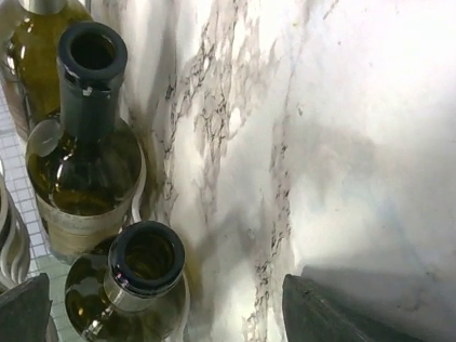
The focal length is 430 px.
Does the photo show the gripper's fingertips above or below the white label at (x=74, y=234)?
below
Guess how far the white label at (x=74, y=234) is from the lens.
approximately 30.9 cm
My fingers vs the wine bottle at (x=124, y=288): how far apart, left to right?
left: 1.6 cm
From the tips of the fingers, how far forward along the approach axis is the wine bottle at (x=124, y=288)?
approximately 0.6 cm
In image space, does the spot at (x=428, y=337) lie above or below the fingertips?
below
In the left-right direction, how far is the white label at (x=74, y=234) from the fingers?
left: 7.2 cm
